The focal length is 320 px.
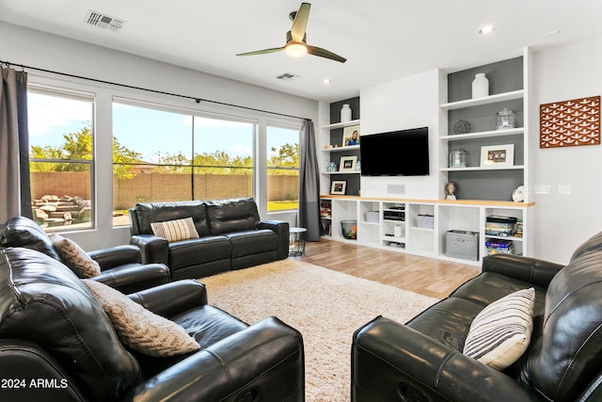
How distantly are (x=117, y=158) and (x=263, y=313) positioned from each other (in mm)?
3056

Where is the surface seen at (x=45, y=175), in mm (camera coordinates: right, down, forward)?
(-3023, -301, 3809)

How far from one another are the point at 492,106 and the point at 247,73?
3.72 m

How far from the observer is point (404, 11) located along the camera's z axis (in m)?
3.24

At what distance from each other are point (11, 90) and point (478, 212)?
6.01 meters

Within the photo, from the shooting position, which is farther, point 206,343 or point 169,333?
point 206,343

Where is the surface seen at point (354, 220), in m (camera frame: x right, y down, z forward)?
(1.05, 0.39, 6.34)

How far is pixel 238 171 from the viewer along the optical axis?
569 centimetres

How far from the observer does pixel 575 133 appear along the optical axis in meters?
4.04

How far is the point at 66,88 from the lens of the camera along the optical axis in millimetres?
3812

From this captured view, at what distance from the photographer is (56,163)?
12.7ft

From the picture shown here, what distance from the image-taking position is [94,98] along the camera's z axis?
13.3 ft

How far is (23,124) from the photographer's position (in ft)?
11.3

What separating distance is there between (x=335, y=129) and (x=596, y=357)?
6401mm

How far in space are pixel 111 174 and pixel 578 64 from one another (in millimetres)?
6094

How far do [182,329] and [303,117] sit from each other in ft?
18.6

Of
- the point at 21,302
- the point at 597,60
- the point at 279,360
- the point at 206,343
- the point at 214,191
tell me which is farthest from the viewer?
the point at 214,191

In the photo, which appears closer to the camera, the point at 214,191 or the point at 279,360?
the point at 279,360

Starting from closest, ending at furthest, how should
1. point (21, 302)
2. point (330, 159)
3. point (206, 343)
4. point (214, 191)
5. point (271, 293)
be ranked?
point (21, 302)
point (206, 343)
point (271, 293)
point (214, 191)
point (330, 159)

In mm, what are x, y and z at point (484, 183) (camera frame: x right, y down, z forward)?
(2759, -268, 4828)

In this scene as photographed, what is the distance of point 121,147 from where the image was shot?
172 inches

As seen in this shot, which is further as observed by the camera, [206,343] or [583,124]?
[583,124]

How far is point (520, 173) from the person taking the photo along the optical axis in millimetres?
4477
